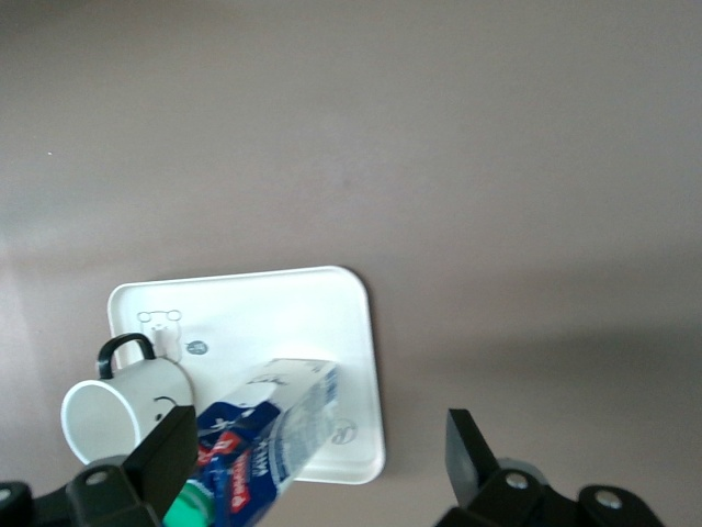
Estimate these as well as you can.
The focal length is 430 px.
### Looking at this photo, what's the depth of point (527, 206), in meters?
roughly 0.353 meters

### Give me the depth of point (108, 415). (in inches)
roughly 18.3 inches

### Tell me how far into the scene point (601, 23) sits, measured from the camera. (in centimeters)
roughly 32.0 centimeters

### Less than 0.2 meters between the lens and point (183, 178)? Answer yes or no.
no

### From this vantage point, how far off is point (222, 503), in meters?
roughly 0.253 meters

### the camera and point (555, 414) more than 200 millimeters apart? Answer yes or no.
yes

